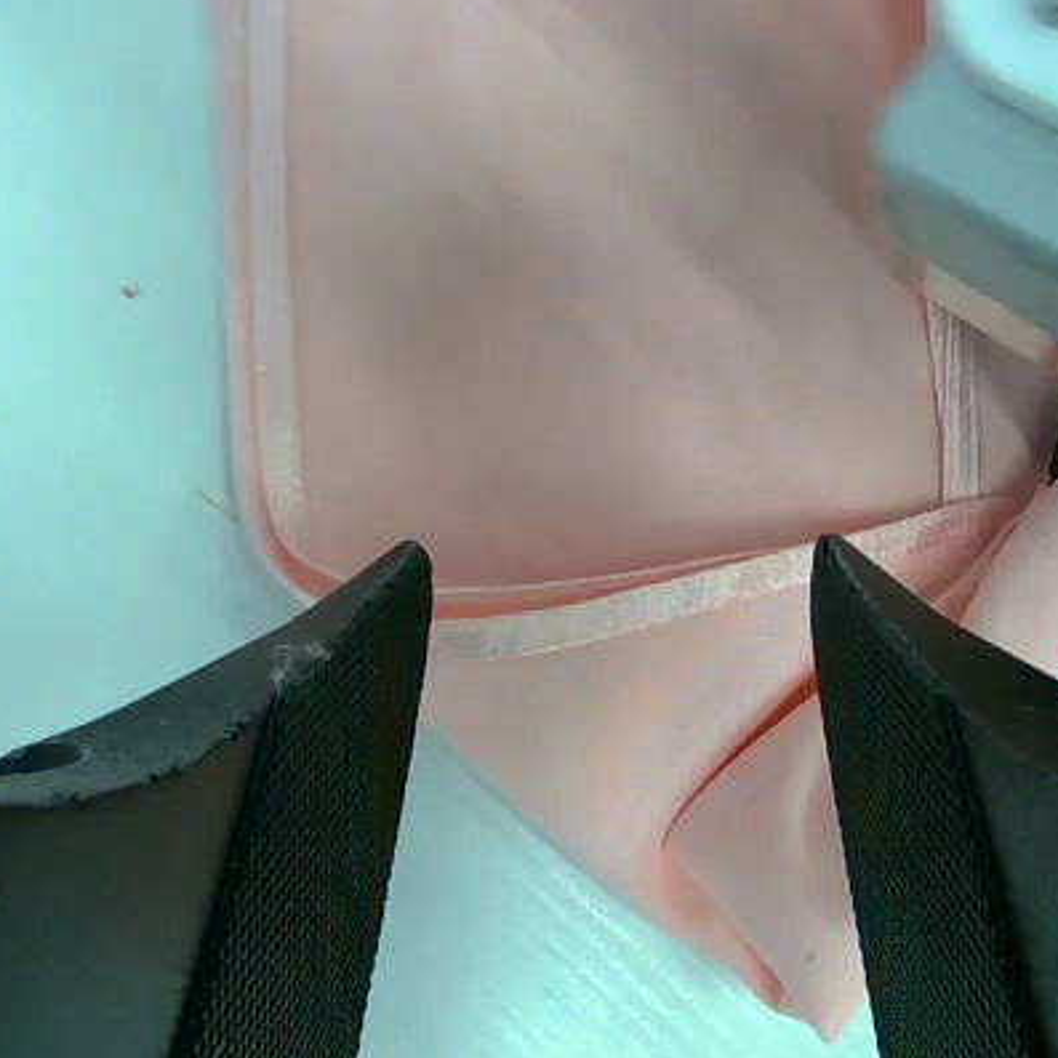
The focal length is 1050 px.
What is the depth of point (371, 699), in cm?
11.5
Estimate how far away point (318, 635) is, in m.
0.108
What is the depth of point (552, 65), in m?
0.242
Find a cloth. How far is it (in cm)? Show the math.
Position in the image: (563, 51)
Edges: (238, 427), (1052, 381)
Apparent size = sqrt((1052 - 238)^2 + (427 - 381)^2) = 815 px
Actual size: about 19.0 cm
Distance = focal length * actual size / apparent size = 1050 * 19.0 / 815 = 24.5 cm
